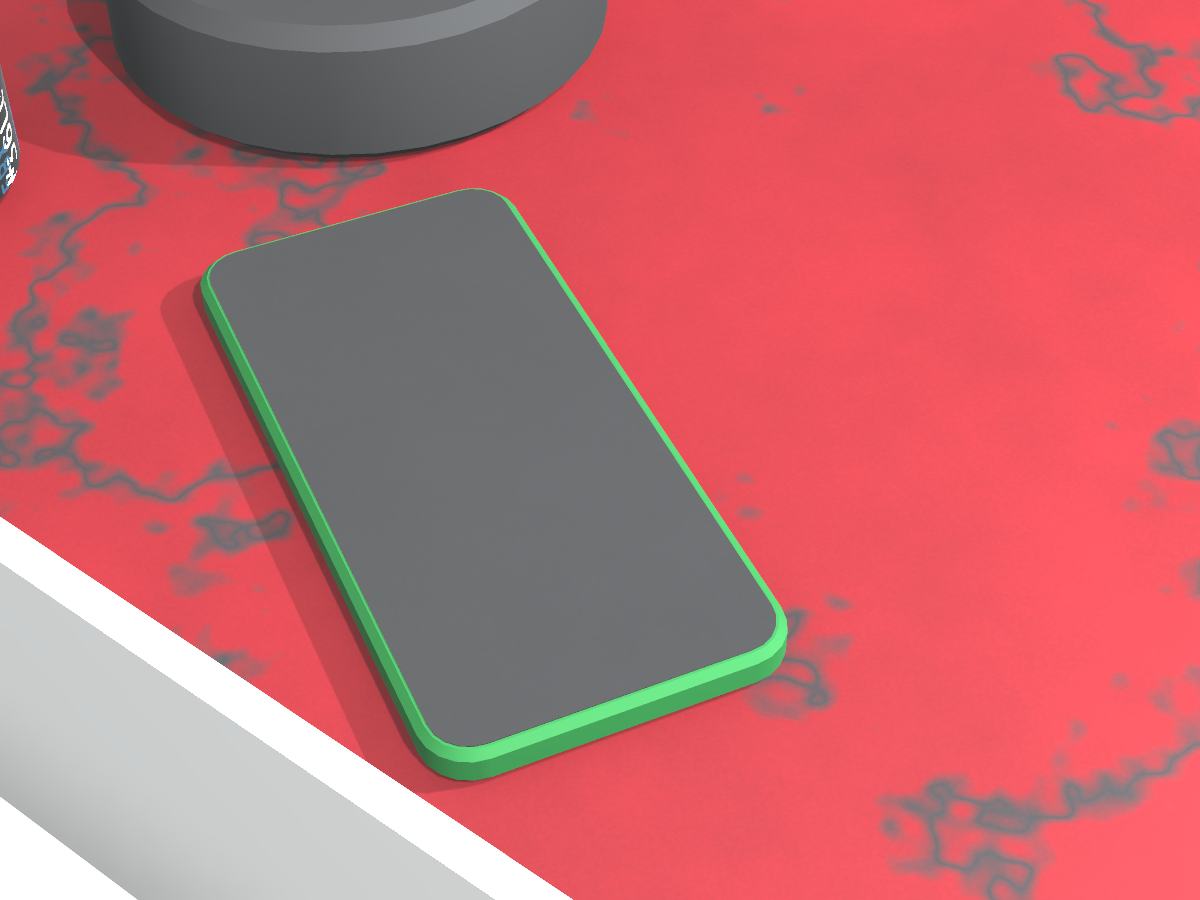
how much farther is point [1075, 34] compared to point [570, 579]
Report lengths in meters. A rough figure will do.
0.13m

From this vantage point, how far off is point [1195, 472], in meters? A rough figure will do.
0.42m

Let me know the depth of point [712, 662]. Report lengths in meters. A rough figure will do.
0.38m

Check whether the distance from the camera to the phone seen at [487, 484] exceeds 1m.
No

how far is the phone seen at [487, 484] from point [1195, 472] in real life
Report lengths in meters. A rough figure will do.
0.14m

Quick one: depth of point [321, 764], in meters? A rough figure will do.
0.28m

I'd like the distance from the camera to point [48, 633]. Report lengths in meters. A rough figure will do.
0.31m

